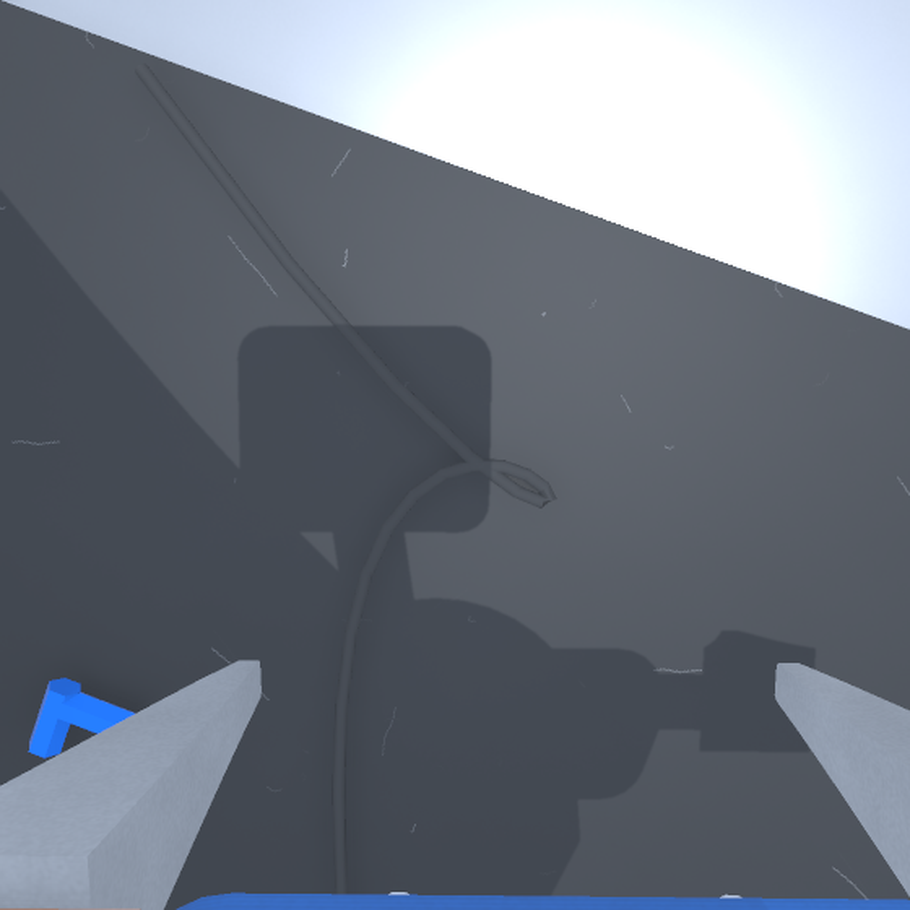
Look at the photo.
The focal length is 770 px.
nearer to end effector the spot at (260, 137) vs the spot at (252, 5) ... The spot at (260, 137)
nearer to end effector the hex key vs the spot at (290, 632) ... The spot at (290, 632)
